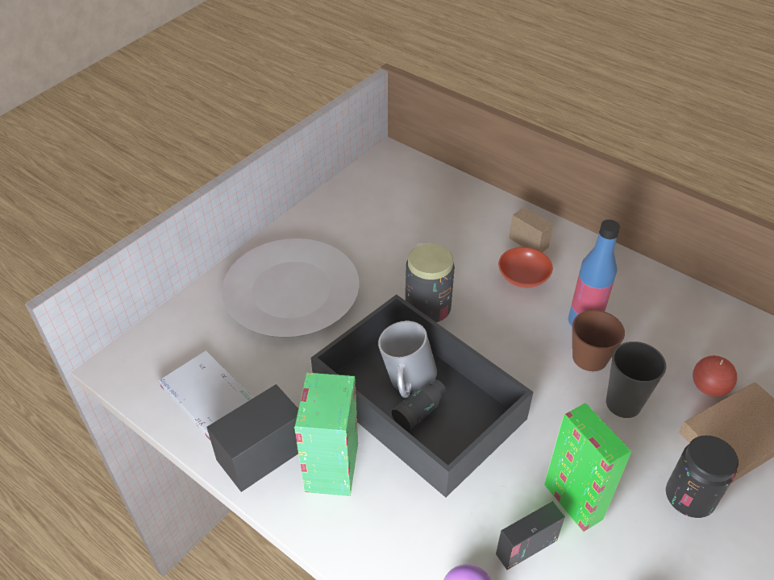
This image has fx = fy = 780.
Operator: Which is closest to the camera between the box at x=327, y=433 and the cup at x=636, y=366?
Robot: the box
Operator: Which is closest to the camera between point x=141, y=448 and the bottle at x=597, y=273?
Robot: the bottle at x=597, y=273
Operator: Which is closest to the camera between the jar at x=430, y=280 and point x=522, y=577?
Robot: point x=522, y=577
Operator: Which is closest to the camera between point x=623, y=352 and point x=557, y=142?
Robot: point x=623, y=352
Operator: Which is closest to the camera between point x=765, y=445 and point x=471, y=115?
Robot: point x=765, y=445
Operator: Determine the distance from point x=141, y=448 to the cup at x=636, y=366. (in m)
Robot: 0.99 m
